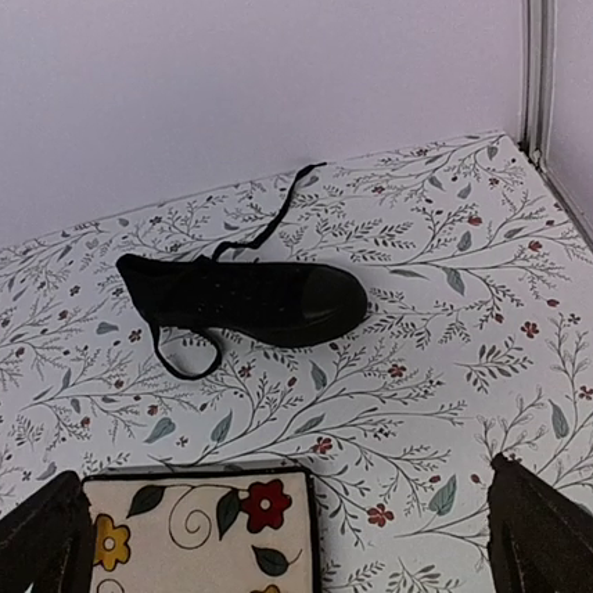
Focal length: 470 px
> Estimate how much forward motion is left before the fingertips draw even with the shoe at (288,305).
A) 63.2 centimetres
B) 29.5 centimetres
B
